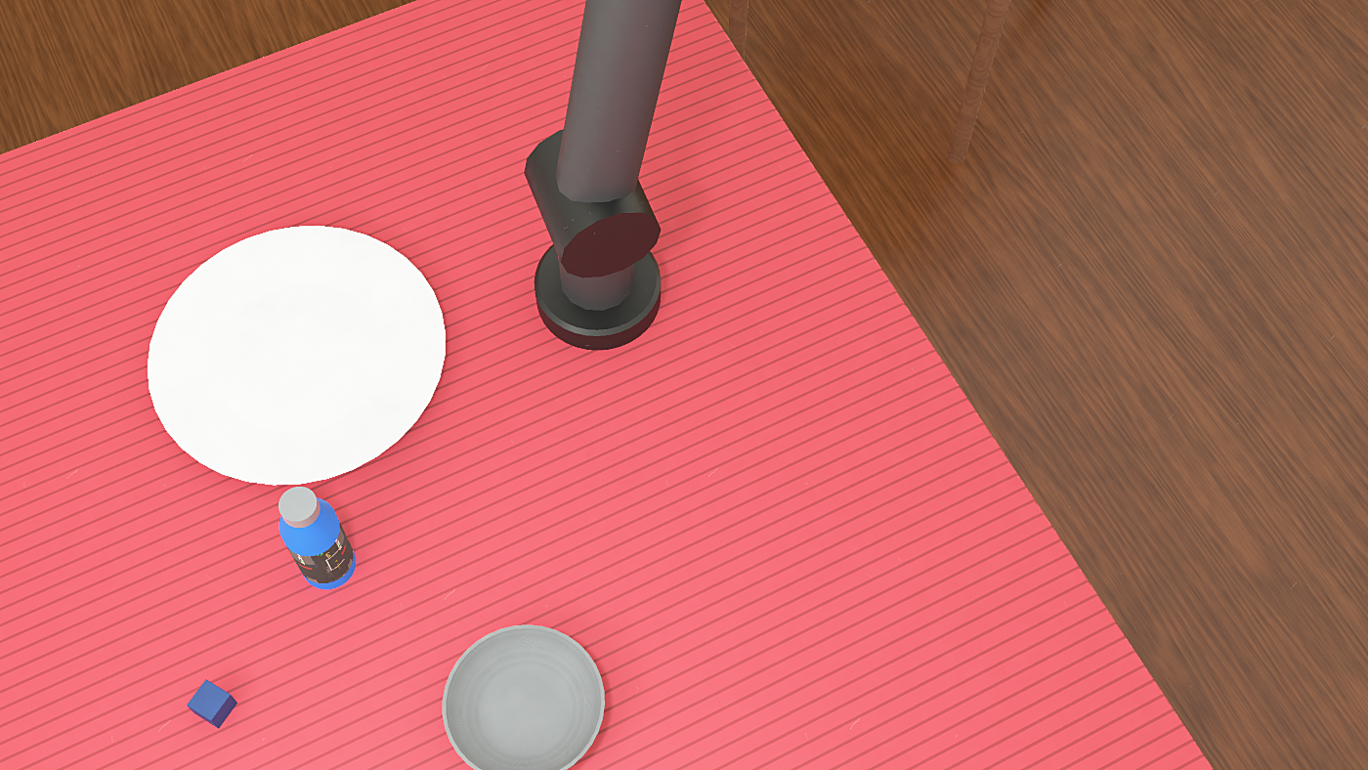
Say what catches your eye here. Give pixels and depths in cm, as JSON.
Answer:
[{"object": "block", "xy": [212, 704], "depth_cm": 127.1}, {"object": "bowl", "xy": [523, 701], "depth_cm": 129.7}]

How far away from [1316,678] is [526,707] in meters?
1.21

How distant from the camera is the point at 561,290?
4.737 ft

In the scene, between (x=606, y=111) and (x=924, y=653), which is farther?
(x=924, y=653)

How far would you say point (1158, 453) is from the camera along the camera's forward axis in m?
2.19

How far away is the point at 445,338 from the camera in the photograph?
4.722 feet

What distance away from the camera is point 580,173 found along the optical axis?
1.26 metres

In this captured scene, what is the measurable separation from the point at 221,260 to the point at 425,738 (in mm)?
501

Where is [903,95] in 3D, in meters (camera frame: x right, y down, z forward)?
(0.345, -0.455, 2.470)

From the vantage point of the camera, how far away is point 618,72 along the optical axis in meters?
1.15

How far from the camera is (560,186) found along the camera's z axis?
129.5 cm

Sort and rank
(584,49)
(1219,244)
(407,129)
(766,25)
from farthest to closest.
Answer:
(766,25)
(1219,244)
(407,129)
(584,49)

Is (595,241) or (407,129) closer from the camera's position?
(595,241)

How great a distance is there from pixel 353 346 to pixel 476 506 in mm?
200

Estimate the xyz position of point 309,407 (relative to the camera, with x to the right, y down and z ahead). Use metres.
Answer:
(-0.338, 0.021, 1.420)

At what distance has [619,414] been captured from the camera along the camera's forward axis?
56.09 inches

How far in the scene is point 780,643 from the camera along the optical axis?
132.7 cm

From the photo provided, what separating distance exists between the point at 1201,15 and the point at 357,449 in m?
1.75
